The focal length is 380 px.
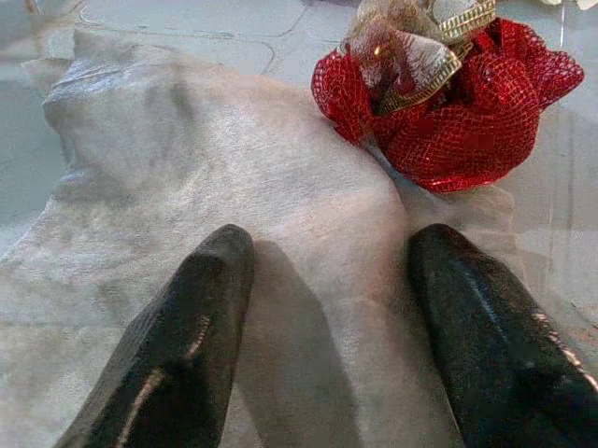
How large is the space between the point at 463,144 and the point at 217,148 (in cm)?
7.2

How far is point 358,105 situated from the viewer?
0.10 metres

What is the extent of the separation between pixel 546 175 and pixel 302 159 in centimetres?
7.7

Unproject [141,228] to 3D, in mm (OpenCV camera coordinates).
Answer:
(-45, 3, 110)

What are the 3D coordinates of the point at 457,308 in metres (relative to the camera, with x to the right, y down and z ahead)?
(0.033, 0.019, 0.080)

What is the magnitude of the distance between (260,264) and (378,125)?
0.05 metres

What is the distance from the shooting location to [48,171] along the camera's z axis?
136mm

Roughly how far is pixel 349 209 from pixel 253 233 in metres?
0.03

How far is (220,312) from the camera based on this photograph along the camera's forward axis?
0.225ft

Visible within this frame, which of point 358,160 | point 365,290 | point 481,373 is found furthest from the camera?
point 358,160

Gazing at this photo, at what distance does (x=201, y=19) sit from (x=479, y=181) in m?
0.16

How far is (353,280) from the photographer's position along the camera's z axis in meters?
0.09

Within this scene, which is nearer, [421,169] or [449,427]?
[449,427]

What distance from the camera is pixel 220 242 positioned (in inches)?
3.44

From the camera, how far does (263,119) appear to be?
12.1 centimetres

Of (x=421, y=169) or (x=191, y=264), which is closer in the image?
(x=191, y=264)

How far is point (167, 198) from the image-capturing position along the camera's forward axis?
0.12 meters

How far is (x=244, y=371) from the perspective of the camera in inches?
3.43

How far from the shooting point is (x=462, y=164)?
10.4 centimetres

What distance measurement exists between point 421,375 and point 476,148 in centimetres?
5.8

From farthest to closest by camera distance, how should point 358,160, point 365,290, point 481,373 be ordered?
point 358,160, point 365,290, point 481,373

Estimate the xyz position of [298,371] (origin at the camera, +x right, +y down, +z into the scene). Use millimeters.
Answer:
(0, 34, 85)

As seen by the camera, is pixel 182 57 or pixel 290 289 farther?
pixel 182 57
